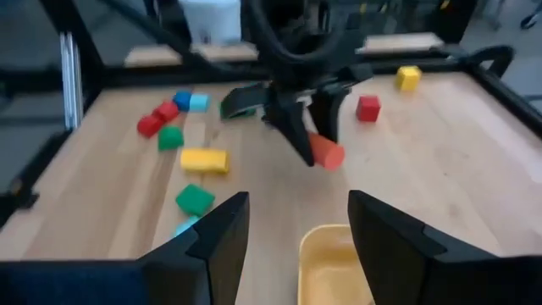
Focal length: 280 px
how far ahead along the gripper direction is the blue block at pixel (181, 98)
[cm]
37.9 centimeters.
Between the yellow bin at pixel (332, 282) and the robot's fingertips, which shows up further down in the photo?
The yellow bin at pixel (332, 282).
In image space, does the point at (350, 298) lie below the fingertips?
Yep.
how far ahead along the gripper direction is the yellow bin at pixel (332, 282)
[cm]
10.7 centimeters.
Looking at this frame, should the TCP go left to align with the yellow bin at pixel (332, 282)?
Nope.
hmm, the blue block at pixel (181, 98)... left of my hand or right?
Left.
